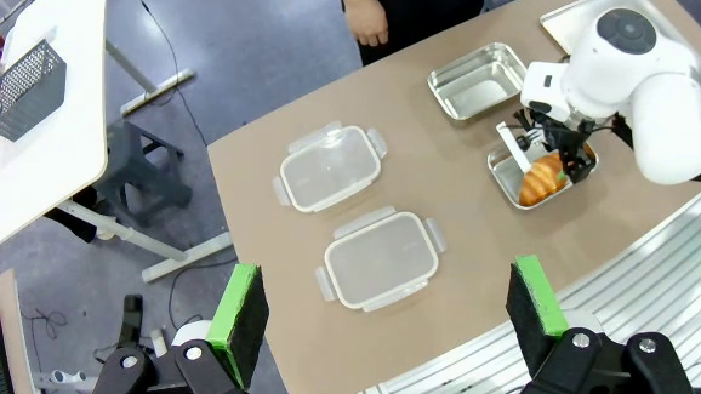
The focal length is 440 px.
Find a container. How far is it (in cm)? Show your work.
Position in the image: (381, 258)
Opposite edges: (319, 286), (440, 231)
Size in pixels = √((440 - 319)² + (286 - 231)²) = 133 px
Real size ≈ 24.1 cm
Distance from the camera = focal length · real size / size in pixels = 440 · 24.1 / 133 = 79.7 cm
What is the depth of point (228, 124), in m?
2.057
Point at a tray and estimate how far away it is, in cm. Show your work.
Position in the image: (483, 79)
Opposite edges: (439, 102), (520, 61)
Size in pixels = √((520 - 439)² + (102 - 61)²) = 91 px
Real size ≈ 18.4 cm
Distance from the camera = focal length · real size / size in pixels = 440 · 18.4 / 91 = 89.0 cm
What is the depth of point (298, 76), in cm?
210.7
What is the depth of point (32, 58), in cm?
115.8
